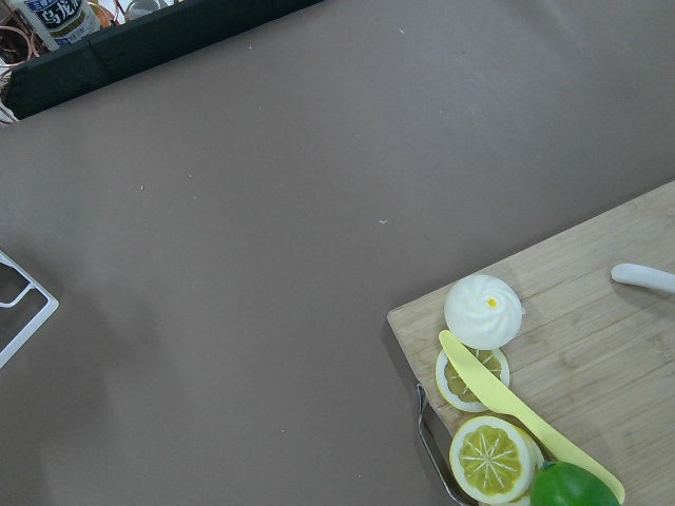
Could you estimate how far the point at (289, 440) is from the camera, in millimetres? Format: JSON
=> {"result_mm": 394}
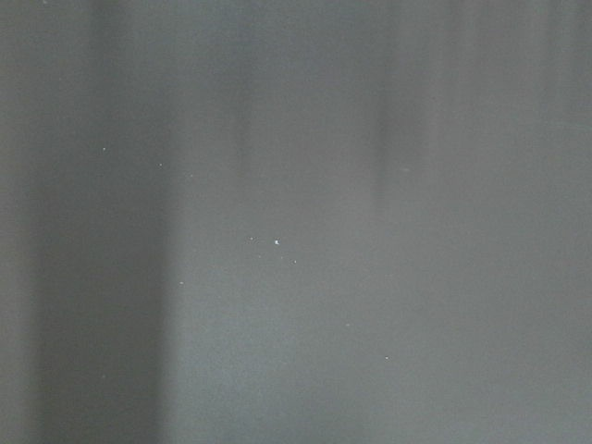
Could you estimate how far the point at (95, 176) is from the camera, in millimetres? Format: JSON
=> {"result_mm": 298}
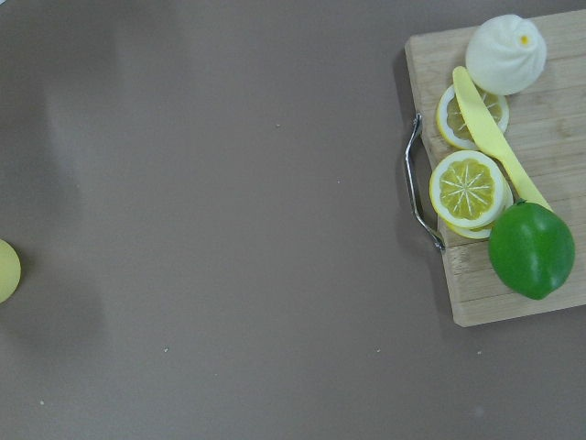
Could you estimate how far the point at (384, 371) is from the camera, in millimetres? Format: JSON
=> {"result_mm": 352}
